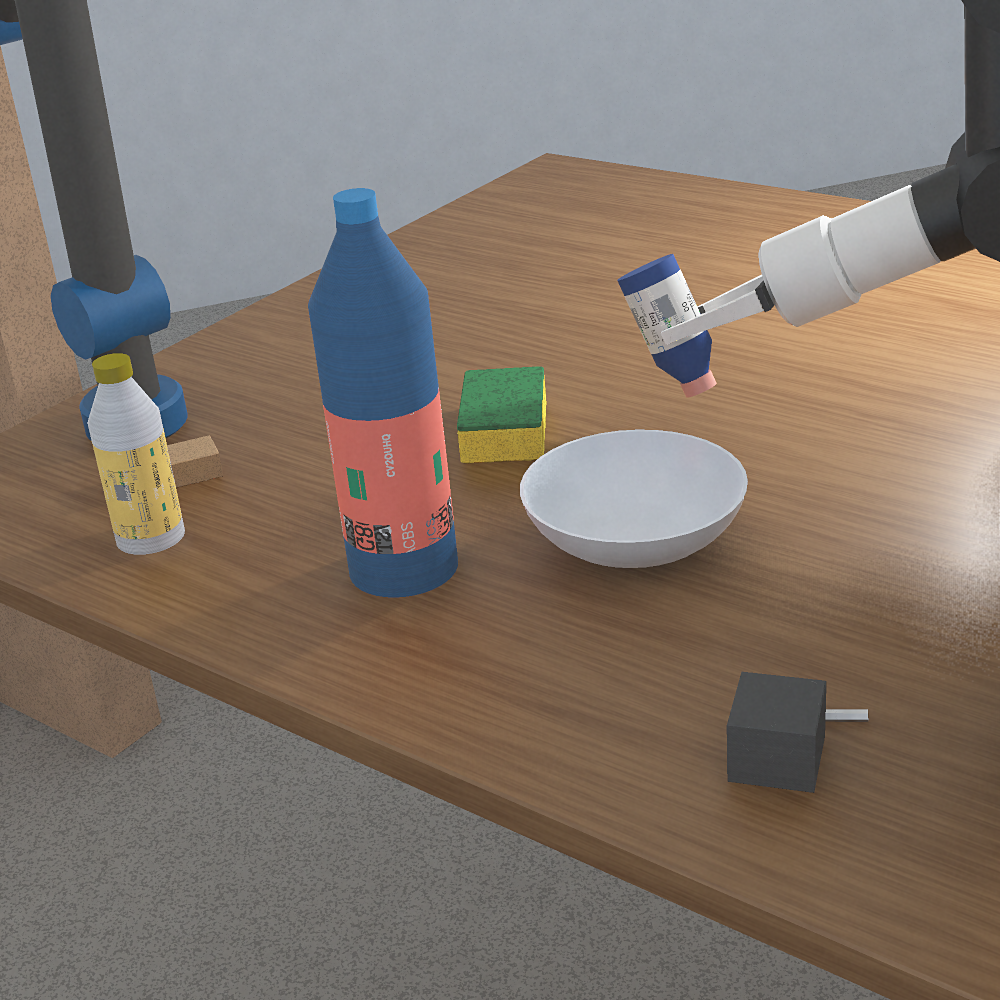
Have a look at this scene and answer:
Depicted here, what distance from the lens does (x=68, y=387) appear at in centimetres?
231.0

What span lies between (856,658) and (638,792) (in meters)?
0.207

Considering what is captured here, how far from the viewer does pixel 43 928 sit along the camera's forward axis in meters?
2.250

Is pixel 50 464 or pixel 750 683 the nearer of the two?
pixel 750 683

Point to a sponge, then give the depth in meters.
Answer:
(502,415), 1.395 meters

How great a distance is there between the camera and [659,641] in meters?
1.146

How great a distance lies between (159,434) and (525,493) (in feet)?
0.994

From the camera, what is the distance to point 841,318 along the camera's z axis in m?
1.607

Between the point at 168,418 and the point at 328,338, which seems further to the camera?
the point at 168,418

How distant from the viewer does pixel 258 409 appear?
153.5cm

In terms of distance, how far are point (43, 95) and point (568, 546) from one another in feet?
1.947

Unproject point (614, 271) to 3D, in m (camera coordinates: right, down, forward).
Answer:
(0.129, -0.257, 1.766)

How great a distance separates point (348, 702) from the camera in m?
1.113

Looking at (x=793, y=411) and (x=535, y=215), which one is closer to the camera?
(x=793, y=411)

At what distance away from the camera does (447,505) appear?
3.999ft

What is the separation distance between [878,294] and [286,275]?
281.7 centimetres

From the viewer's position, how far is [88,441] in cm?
150.5

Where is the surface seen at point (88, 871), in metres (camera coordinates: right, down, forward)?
(-0.613, 0.554, 2.345)
